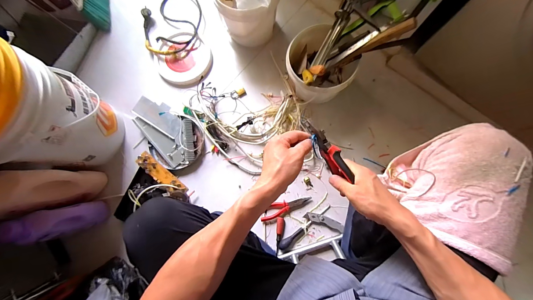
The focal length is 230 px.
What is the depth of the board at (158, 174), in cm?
81.4
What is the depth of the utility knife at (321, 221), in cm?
77.3
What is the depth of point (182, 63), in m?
0.885
